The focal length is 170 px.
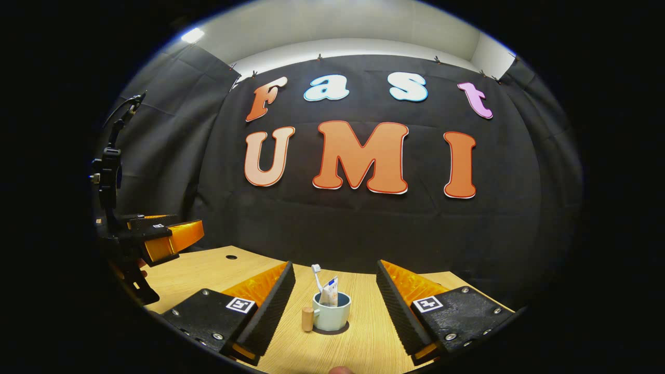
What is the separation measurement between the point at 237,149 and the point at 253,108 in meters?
0.325

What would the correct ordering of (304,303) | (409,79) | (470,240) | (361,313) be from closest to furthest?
(361,313) < (304,303) < (470,240) < (409,79)

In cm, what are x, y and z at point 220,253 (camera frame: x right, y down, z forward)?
(-58.9, 36.1, 66.0)

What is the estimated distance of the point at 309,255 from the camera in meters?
0.686

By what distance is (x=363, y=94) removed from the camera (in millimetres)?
643

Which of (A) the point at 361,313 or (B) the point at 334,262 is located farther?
(B) the point at 334,262

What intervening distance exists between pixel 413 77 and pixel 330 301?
1.017 m

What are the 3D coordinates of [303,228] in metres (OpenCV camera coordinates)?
(-0.134, 0.178, 0.692)

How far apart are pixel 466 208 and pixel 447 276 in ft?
1.103

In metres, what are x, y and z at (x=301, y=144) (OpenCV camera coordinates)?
(-0.147, -0.236, 0.701)

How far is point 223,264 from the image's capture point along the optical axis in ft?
1.757

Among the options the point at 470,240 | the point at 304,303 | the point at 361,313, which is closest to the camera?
the point at 361,313

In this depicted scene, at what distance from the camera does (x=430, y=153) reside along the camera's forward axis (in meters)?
0.547

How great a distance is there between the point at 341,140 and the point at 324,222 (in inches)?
15.00

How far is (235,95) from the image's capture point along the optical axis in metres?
0.885

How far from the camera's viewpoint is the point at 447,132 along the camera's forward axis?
0.529 m

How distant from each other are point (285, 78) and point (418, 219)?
115.3cm

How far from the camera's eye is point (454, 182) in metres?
0.520

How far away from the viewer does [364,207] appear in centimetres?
61.6

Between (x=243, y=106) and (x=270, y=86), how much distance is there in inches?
9.87

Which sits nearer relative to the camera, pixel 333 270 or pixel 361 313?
pixel 361 313

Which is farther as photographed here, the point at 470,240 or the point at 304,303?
the point at 470,240

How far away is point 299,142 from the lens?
2.309 feet
